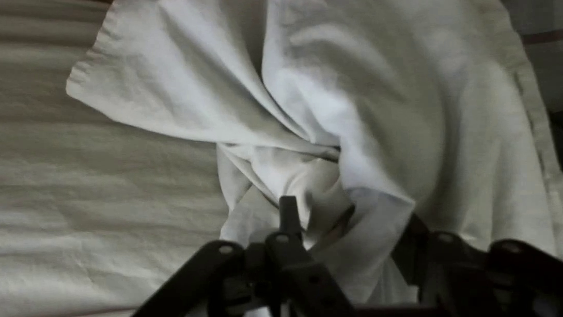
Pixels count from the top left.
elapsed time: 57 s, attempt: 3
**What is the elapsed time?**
57 s

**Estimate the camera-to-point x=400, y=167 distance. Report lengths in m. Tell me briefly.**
It's 0.148 m away.

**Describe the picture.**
A dark gripper is in front of a bunched-up pale cloth, with a lightly wrinkled pale fabric surface to the left.

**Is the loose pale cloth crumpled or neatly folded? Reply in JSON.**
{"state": "crumpled"}

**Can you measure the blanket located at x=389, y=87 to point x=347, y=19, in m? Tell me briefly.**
About 0.032 m, straight-line.

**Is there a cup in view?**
No, there isn't.

